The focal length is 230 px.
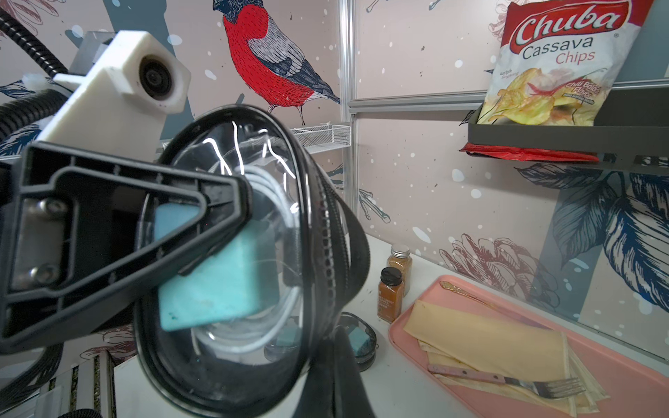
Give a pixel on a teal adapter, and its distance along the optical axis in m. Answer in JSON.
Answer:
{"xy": [217, 286], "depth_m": 0.083}

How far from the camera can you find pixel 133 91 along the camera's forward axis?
119mm

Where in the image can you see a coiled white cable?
(231, 345)

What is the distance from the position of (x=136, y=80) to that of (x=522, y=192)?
0.67 m

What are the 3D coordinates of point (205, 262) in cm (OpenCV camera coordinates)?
(-4.6, 1.9, 8.4)

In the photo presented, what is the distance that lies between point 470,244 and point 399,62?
501 millimetres

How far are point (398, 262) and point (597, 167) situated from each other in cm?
35.3

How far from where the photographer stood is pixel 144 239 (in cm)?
9.5

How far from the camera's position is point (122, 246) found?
9.5 centimetres

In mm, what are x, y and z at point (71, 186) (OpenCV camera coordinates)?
(-93, -6, 83)

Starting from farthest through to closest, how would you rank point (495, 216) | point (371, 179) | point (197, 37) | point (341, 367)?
point (371, 179) → point (495, 216) → point (197, 37) → point (341, 367)

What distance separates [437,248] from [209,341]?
0.72m

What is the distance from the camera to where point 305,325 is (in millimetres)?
74

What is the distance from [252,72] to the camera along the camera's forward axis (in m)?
0.56

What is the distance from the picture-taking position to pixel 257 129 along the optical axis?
91 mm

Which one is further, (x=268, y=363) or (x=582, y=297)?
(x=582, y=297)

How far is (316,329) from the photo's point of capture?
0.08m

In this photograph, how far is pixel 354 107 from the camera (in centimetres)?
74.9

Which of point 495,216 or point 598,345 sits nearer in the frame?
point 598,345
